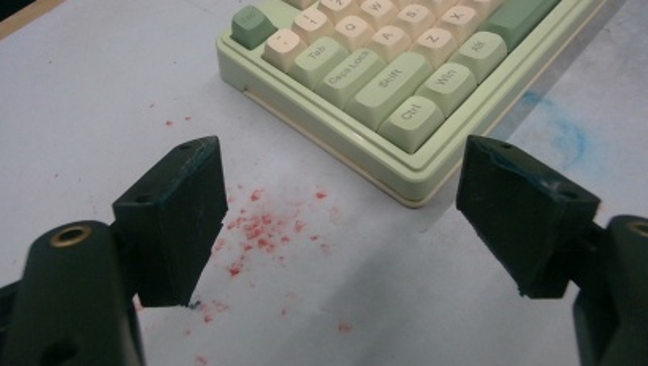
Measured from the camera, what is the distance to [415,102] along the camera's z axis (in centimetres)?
13.9

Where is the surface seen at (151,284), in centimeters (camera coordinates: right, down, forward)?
(-3.9, 2.3, 7.8)

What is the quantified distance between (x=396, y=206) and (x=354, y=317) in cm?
4.9

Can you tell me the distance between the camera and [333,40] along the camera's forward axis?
0.165 meters

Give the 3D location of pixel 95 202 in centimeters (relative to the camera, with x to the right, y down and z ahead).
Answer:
(-12.2, 1.0, 18.4)

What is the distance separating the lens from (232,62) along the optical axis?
7.27 inches

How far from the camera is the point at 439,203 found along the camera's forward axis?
146mm

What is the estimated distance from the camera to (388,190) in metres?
0.150

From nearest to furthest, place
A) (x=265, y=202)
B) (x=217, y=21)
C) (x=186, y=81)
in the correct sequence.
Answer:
1. (x=265, y=202)
2. (x=186, y=81)
3. (x=217, y=21)

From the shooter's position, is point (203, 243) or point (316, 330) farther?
point (316, 330)

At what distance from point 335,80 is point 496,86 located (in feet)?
0.227

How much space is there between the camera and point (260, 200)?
6.49 inches

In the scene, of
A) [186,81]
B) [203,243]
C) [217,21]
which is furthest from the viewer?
[217,21]

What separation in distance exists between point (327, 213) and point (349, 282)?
3.3 centimetres

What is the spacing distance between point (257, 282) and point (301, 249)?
2.3 centimetres

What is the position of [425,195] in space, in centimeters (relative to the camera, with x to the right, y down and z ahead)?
(4.1, 0.5, 14.1)

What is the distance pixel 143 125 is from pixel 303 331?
0.158 m

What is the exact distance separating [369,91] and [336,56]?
1.15 inches

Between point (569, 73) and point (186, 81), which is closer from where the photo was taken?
point (569, 73)

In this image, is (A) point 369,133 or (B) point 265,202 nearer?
(A) point 369,133

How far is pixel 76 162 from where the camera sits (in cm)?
20.3

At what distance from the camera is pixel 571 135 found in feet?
0.492

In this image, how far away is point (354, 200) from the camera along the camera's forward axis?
155 mm
